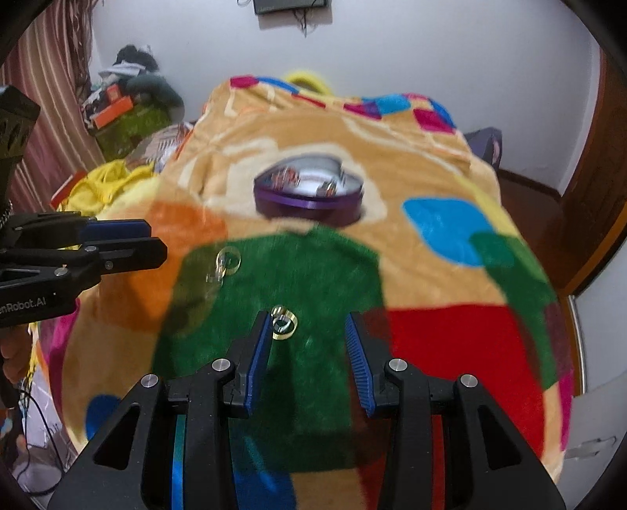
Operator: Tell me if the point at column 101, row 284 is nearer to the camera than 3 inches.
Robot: no
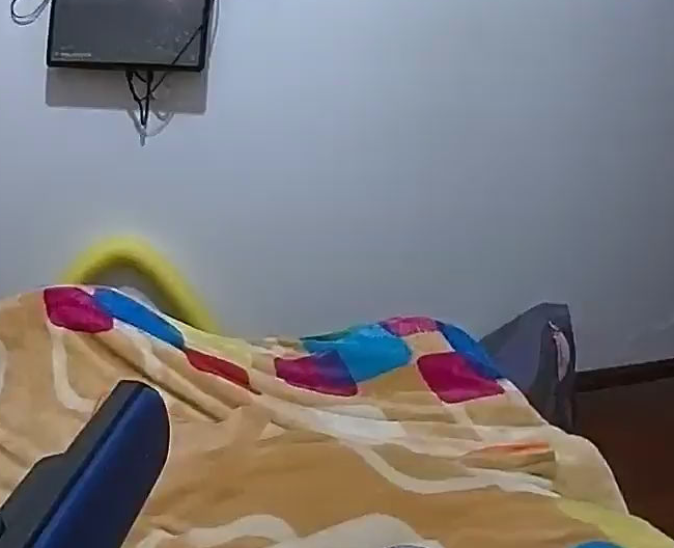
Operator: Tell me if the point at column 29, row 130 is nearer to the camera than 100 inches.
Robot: yes
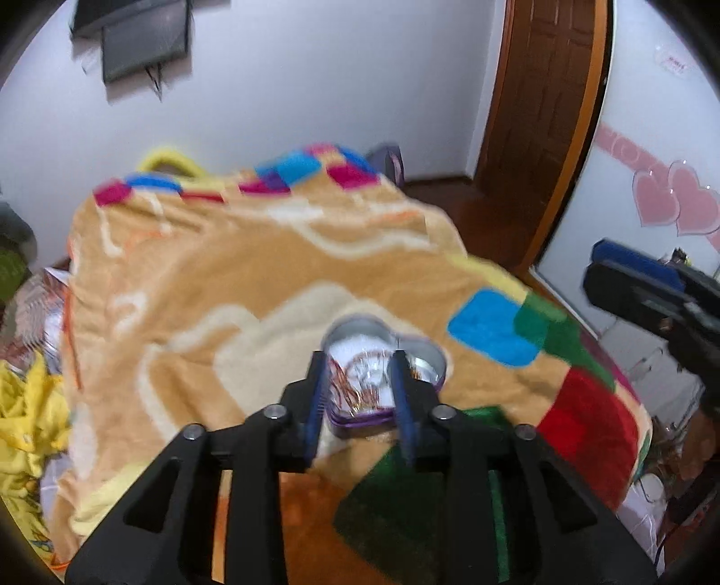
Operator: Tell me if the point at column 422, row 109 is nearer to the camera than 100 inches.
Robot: yes
